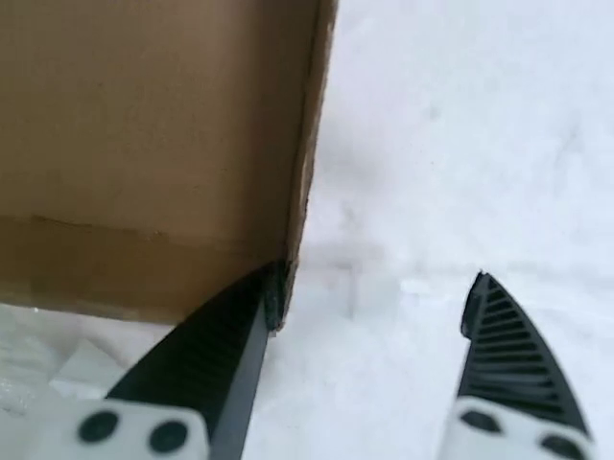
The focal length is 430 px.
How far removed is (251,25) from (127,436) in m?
0.12

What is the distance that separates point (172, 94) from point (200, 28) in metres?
0.02

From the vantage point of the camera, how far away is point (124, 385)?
8.4 centimetres

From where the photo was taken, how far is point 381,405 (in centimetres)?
19.1

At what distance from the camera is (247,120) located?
0.15 metres

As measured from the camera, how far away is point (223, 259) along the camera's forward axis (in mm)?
155

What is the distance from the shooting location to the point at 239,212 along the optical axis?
155mm

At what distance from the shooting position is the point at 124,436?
70 mm

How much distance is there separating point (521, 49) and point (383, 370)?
0.13m

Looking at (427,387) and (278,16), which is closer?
(278,16)

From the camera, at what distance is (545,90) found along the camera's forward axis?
0.15m

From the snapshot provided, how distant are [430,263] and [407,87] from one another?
0.218 feet

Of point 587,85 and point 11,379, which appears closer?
point 587,85

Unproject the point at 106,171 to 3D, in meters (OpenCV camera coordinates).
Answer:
(-0.076, -0.021, 0.157)

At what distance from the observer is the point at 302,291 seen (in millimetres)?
175

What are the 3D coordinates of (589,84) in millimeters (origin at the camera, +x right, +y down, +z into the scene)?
(93, -50, 147)

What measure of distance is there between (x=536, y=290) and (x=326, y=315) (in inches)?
3.30

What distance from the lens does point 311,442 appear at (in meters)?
0.20

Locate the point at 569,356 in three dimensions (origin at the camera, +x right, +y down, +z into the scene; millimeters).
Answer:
(106, 52, 181)

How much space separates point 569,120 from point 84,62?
6.57 inches
